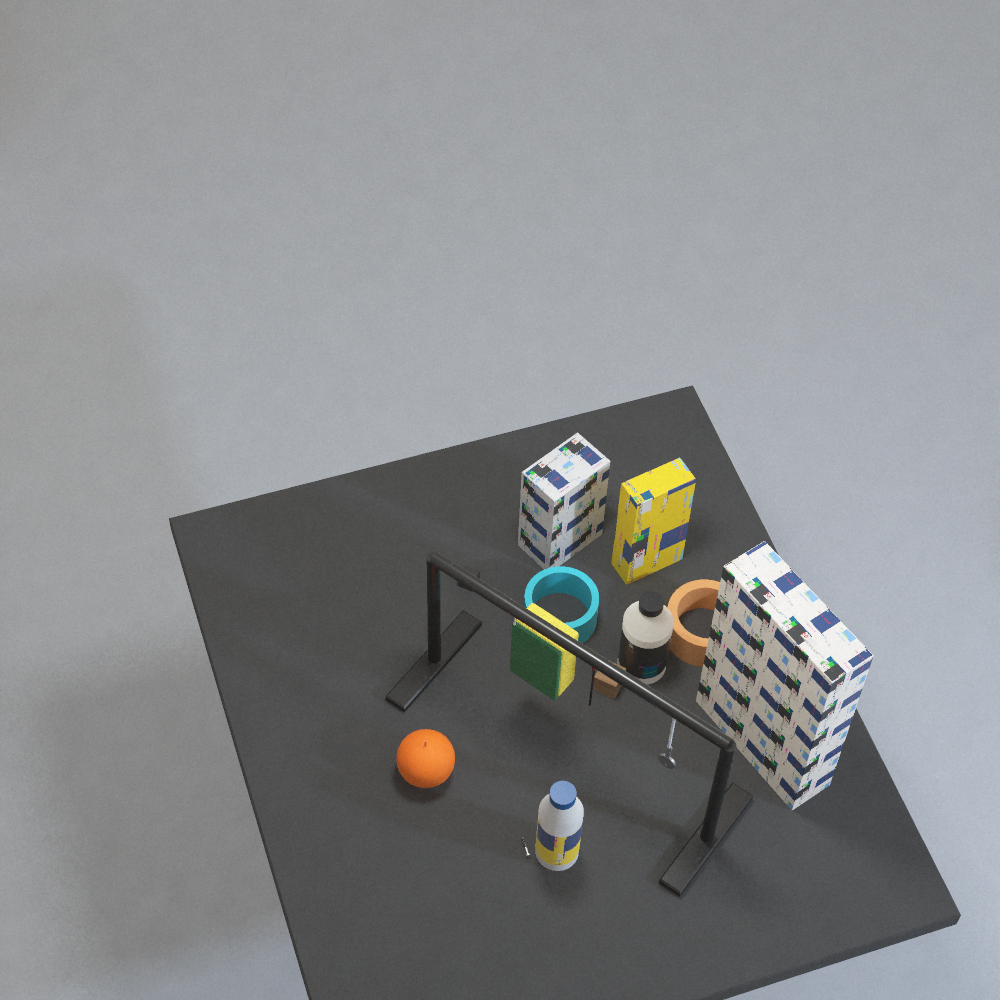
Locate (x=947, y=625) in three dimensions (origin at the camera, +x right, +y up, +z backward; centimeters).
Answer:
(76.9, -21.6, -337.4)

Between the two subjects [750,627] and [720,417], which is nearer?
[750,627]

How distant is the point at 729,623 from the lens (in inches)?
89.12

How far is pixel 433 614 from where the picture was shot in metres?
2.368

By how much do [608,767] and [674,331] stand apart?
151.6 centimetres

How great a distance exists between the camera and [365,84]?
413.2cm

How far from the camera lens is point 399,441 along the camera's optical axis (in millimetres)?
3580

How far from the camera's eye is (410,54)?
4.189 metres

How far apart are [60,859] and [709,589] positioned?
1.208 m

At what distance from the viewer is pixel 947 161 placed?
403.7cm

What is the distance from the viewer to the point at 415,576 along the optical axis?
8.368ft

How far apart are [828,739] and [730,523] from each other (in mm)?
439

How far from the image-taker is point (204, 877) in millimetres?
3068

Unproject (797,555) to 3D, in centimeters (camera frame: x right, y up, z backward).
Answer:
(52.3, -9.8, -345.2)

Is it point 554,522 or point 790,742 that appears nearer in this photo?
point 790,742

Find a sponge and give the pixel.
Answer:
(542, 656)

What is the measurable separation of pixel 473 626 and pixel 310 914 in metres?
0.430

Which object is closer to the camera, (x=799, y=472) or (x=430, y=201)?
(x=799, y=472)
